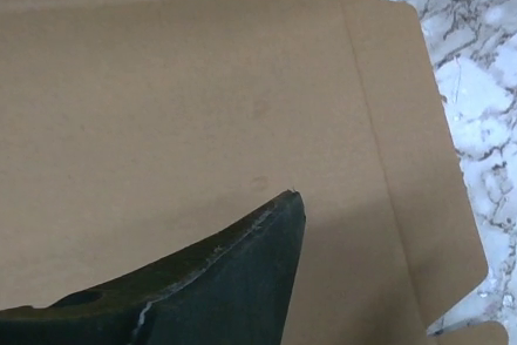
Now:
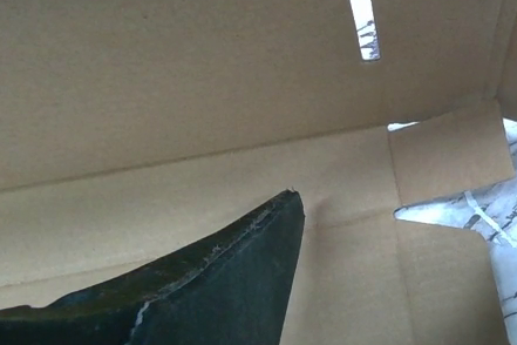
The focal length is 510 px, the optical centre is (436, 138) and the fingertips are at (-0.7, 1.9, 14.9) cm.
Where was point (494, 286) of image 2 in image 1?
[425, 48]
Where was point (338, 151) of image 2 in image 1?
out of view
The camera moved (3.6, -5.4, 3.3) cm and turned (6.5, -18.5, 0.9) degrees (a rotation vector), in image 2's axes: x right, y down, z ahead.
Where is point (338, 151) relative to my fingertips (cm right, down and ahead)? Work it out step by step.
Same point in image 1: out of view, so can't triangulate
Depth by eye ~ 17.3 cm
Right of the camera = (x - centre x) * depth / focal length = (338 - 436) * 17.3 / 510 = -3.3 cm
Down from the camera = (y - centre y) * depth / focal length = (151 - 138) * 17.3 / 510 = 0.4 cm
From the fingertips = (right, down, depth) - fingertips = (-3.3, 0.4, 17.3) - (-0.7, 1.9, 14.9) = (-2.6, -1.5, 2.4) cm
Would closing now pinch that exact spot? no
